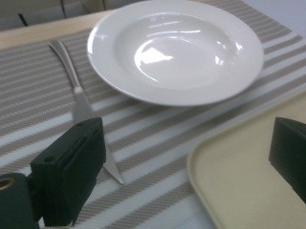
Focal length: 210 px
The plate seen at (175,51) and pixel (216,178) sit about 18 centimeters from each other.
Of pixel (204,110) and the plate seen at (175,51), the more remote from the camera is the plate seen at (175,51).
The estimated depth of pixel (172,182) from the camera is 18 centimeters.
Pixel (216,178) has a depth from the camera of 18 centimeters.
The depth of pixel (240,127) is 21 centimeters.
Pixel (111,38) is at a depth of 26 centimeters.
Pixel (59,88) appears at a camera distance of 25 centimeters.
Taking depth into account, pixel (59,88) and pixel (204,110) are 17 centimeters apart.
